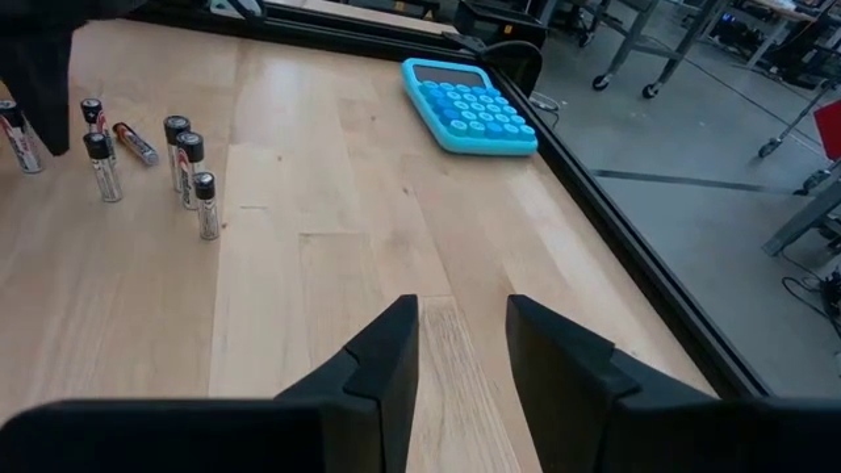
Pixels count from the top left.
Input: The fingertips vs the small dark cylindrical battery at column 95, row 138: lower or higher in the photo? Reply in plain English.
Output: The fingertips are lower in the photo.
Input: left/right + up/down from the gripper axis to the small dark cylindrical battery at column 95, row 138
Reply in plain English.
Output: To center the small dark cylindrical battery at column 95, row 138 on the tool axis, the gripper moves 189 millimeters to the left and 26 millimeters up.
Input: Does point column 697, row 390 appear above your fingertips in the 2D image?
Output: No.
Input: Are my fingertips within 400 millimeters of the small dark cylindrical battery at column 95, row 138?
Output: yes
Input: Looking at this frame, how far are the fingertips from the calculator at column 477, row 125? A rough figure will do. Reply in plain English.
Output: Measured at the fingertips, my distance to the calculator at column 477, row 125 is 318 millimeters.
